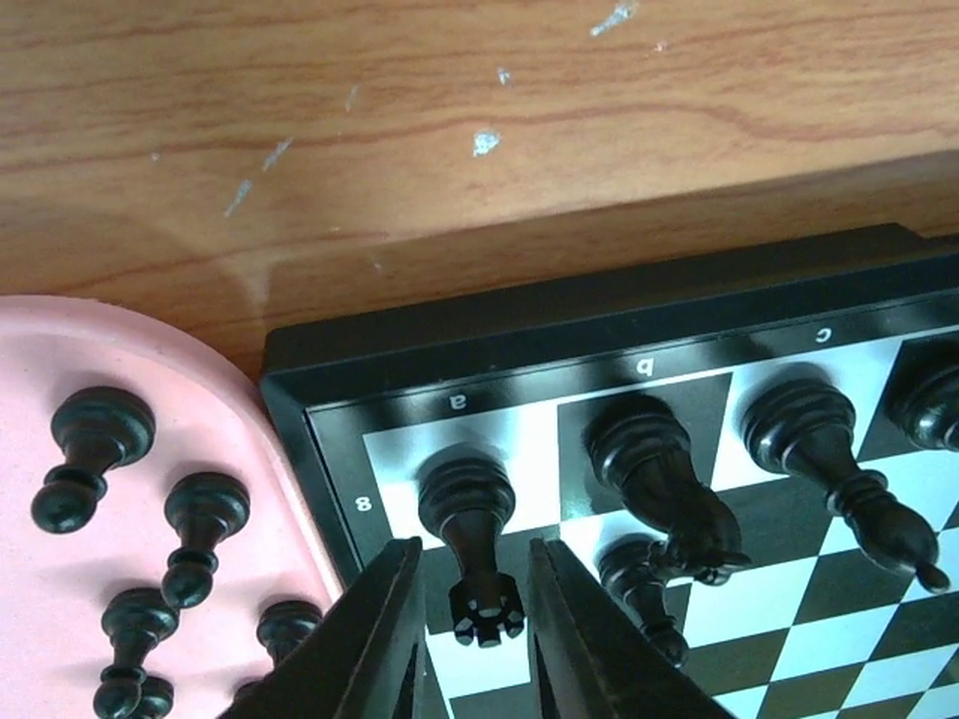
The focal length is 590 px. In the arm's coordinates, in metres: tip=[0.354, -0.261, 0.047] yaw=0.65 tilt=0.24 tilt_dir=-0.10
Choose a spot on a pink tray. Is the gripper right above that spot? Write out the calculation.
Pink tray: at (122, 553)
Where the gripper would land: (478, 573)
Offset right in the image ≈ -0.071 m
Offset up in the image ≈ -0.020 m (measured in the arm's xy plane; from this camera angle, the point appears above the landing spot)
Image right, in the arm's axes = (cos(yaw), sin(yaw)) = (cos(0.65), sin(0.65)) = (0.796, 0.605)
Image up, in the arm's axes = (-sin(yaw), cos(yaw)) = (-0.605, 0.796)
Move = offset right × image right + offset up × image up = -0.071 × (0.796, 0.605) + (-0.020) × (-0.605, 0.796) = (-0.044, -0.059) m
Target = tip + move = (0.354, -0.261) + (-0.044, -0.059) = (0.310, -0.320) m
Distance to move = √((-0.044)² + (-0.059)²) = 0.074 m
Lined up (within 0.02 m)? 0.074 ≥ 0.02, so no
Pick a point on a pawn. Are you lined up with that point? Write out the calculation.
Pawn: at (105, 427)
Where the gripper would land: (478, 573)
Offset right in the image ≈ -0.058 m
Offset up in the image ≈ 0.019 m
Image right, in the arm's axes = (cos(yaw), sin(yaw)) = (cos(0.65), sin(0.65)) = (0.796, 0.605)
Image up, in the arm's axes = (-sin(yaw), cos(yaw)) = (-0.605, 0.796)
Move = offset right × image right + offset up × image up = -0.058 × (0.796, 0.605) + 0.019 × (-0.605, 0.796) = (-0.058, -0.020) m
Target = tip + move = (0.354, -0.261) + (-0.058, -0.020) = (0.296, -0.281) m
Distance to move = √((-0.058)² + (-0.020)²) = 0.061 m
Lined up (within 0.02 m)? 0.061 ≥ 0.02, so no
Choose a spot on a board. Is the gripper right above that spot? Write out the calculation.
Board: at (814, 632)
Where the gripper would land: (478, 573)
Offset right in the image ≈ 0.098 m
Offset up in the image ≈ -0.072 m
Image right, in the arm's axes = (cos(yaw), sin(yaw)) = (cos(0.65), sin(0.65)) = (0.796, 0.605)
Image up, in the arm's axes = (-sin(yaw), cos(yaw)) = (-0.605, 0.796)
Move = offset right × image right + offset up × image up = 0.098 × (0.796, 0.605) + (-0.072) × (-0.605, 0.796) = (0.122, 0.002) m
Target = tip + move = (0.354, -0.261) + (0.122, 0.002) = (0.476, -0.259) m
Distance to move = √(0.122² + 0.002²) = 0.122 m
Lined up (within 0.02 m)? 0.122 ≥ 0.02, so no
